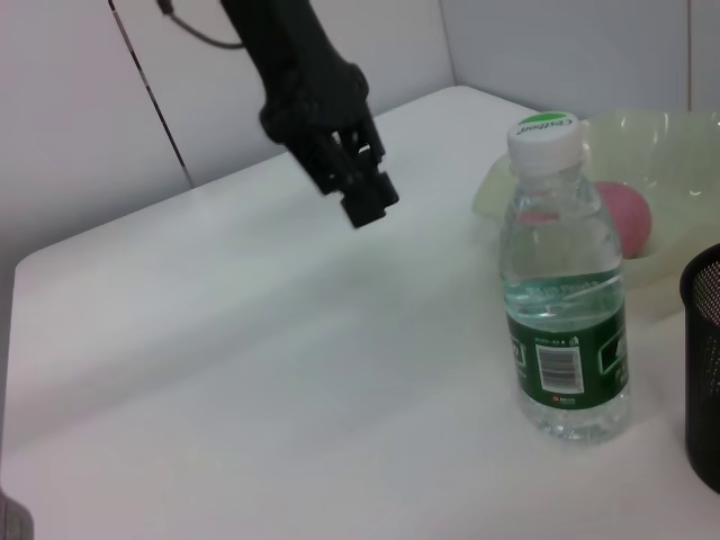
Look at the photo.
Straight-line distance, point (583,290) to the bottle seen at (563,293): 0.9 cm.
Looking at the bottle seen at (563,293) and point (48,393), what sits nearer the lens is the bottle seen at (563,293).
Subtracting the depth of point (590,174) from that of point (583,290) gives -25.6 cm.
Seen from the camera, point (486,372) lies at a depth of 44.5 cm.
